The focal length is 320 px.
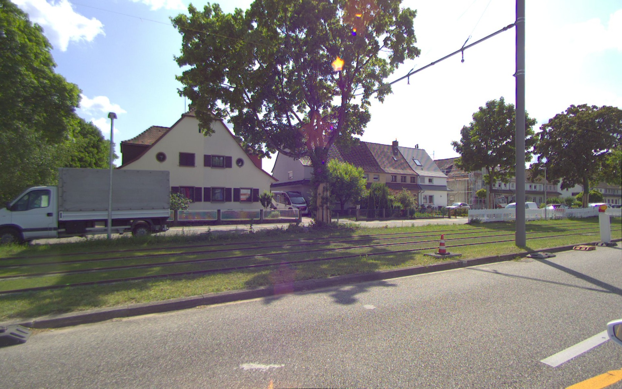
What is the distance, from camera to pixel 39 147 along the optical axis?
17.7 meters

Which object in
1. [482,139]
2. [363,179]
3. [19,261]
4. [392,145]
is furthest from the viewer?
[392,145]

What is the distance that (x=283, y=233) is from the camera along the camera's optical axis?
46.2 feet

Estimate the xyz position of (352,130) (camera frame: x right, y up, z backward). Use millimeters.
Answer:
(2348, 3819, -19031)

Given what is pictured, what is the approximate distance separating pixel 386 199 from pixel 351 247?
68.9ft

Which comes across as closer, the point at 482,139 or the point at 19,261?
the point at 19,261

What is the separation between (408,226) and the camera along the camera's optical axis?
1857cm

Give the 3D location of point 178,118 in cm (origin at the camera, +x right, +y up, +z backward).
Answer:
(-1135, 632, -2678)

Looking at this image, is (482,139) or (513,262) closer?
(513,262)

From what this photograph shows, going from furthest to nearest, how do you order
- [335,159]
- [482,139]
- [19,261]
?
1. [335,159]
2. [482,139]
3. [19,261]

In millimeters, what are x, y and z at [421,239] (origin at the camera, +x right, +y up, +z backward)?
(4412, -1642, -12953)

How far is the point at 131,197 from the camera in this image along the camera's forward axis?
1289cm

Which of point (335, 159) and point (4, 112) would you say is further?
point (335, 159)

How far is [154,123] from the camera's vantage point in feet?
96.7

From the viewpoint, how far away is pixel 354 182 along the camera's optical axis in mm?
35628

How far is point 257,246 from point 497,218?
72.3 ft

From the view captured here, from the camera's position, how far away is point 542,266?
7509 millimetres

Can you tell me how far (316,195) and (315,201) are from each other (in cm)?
33

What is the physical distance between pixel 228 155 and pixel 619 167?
49480 mm

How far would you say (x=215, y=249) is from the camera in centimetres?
1012

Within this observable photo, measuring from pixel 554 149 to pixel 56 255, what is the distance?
43.0 meters

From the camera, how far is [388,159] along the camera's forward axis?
4723 centimetres

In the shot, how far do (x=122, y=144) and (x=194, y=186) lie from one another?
21.2 ft
